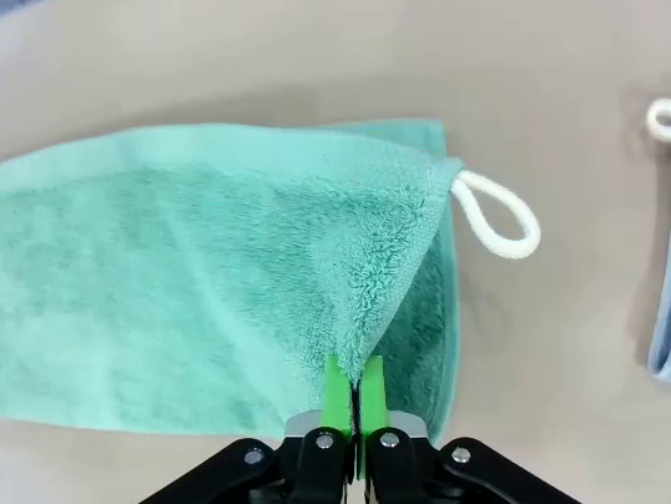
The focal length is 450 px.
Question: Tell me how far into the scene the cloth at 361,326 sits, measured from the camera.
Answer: 14.0 centimetres.

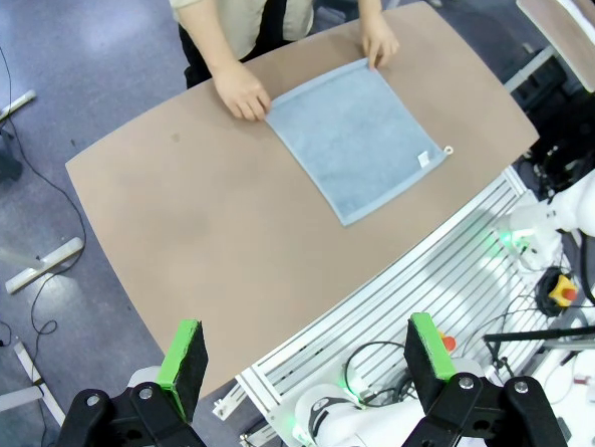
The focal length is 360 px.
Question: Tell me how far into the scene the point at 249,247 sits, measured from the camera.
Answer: 73.8 centimetres.

